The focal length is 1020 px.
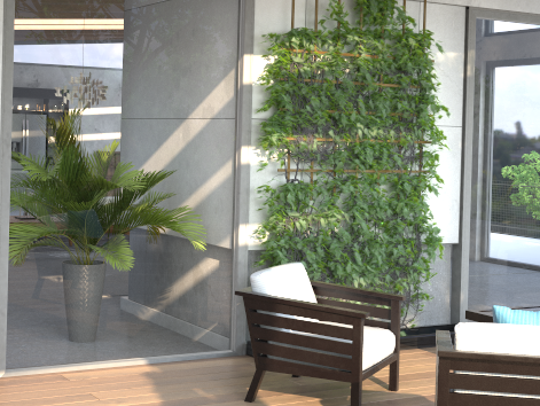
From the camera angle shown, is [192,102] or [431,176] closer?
[192,102]

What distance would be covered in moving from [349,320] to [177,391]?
1209mm

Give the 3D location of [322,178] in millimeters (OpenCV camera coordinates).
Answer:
(390, -185, 7582)

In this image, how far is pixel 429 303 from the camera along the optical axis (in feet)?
27.2

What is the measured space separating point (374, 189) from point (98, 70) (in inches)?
90.8

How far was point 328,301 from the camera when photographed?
661 cm

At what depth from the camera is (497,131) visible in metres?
8.49

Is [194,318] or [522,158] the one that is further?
[522,158]

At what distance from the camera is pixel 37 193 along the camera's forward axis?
646 cm

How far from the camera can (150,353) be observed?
6968 mm

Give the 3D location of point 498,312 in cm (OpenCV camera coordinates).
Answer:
(104, 50, 474)

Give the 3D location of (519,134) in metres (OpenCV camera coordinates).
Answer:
(2.09, -0.58, 8.62)

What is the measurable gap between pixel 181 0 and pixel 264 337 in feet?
7.96

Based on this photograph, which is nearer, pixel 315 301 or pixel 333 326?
pixel 333 326

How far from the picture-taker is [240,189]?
7.20 metres

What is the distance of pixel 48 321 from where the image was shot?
6.57 m

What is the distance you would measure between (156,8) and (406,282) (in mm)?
3001

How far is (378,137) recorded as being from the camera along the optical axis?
7.56m

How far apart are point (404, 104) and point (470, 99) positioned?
83 centimetres

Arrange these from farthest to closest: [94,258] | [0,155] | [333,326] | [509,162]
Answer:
[509,162], [94,258], [0,155], [333,326]

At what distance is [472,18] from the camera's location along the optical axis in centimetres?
822

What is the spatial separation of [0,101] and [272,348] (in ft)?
7.40

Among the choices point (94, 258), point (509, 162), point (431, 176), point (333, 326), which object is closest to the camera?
point (333, 326)
